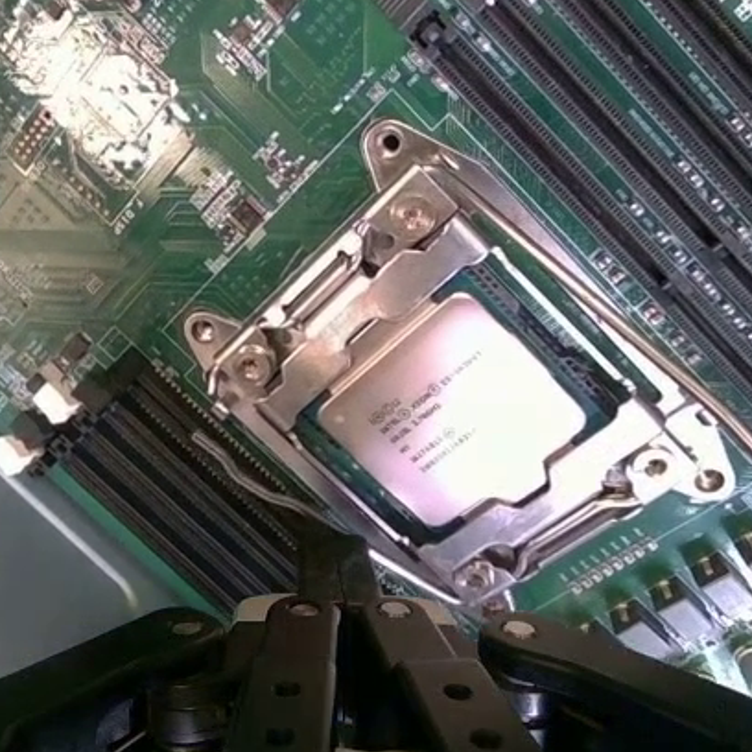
Q1. How wide does the metal cover at (452, 417) measure?
Options: 4.3 centimetres | 8.5 centimetres
A1. 4.3 centimetres

Q2. Please give distance of the metal cover at (452, 417) from the green motherboard at (157, 131).
Options: 12.7 centimetres | 8.3 centimetres
A2. 8.3 centimetres

